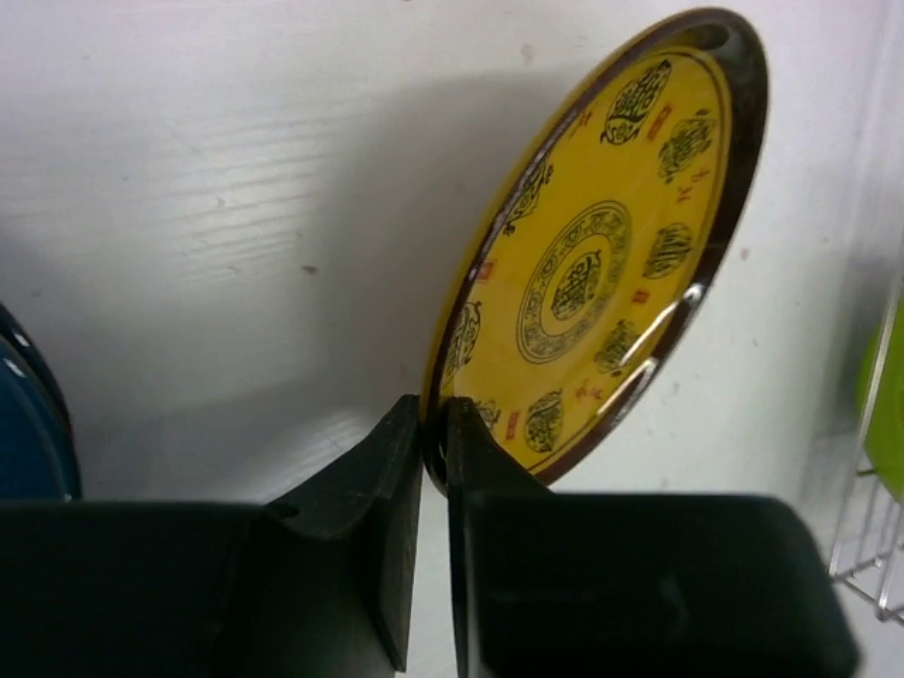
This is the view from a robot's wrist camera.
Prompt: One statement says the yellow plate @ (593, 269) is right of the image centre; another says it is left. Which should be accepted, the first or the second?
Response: the first

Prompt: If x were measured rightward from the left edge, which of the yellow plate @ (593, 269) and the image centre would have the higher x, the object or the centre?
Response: the object

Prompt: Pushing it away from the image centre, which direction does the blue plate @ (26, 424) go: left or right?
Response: left

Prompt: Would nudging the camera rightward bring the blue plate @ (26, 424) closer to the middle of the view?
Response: no

